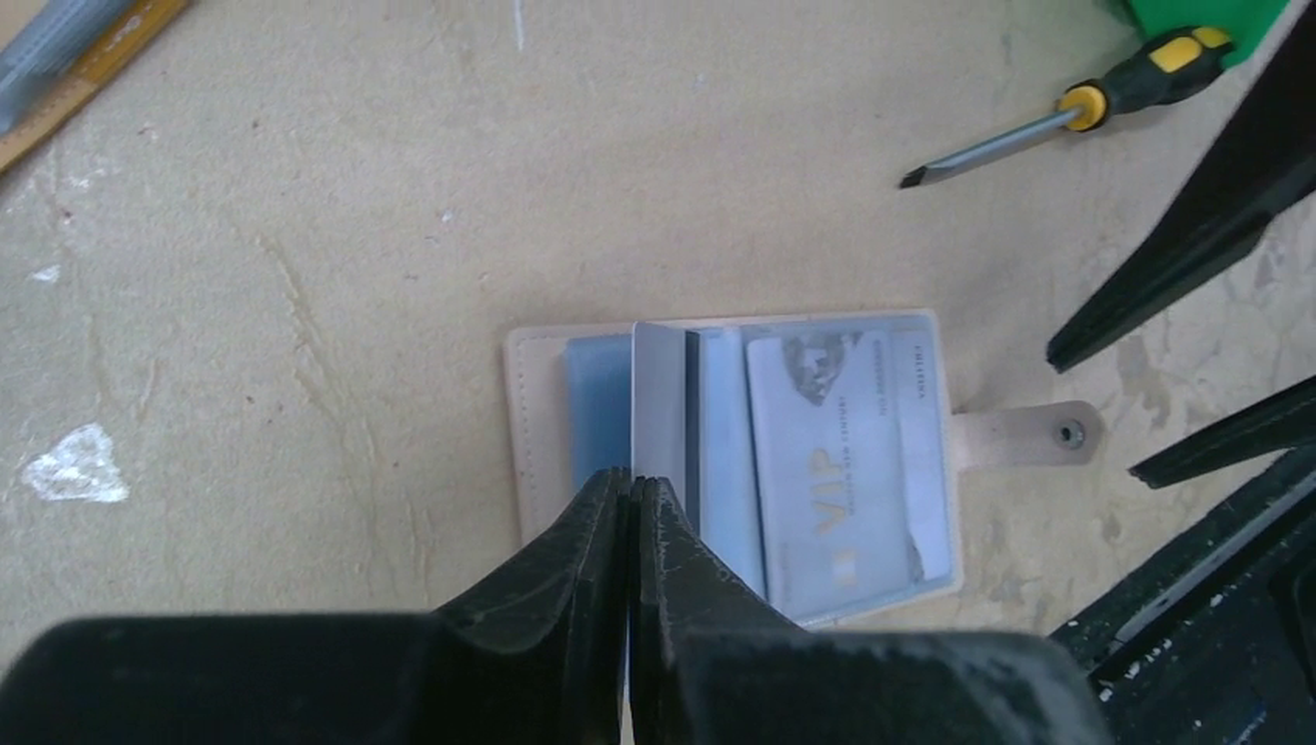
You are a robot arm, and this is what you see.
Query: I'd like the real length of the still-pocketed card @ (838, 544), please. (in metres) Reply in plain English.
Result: My estimate is 0.09 m.
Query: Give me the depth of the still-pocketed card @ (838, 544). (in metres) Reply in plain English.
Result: 0.21 m, roughly.
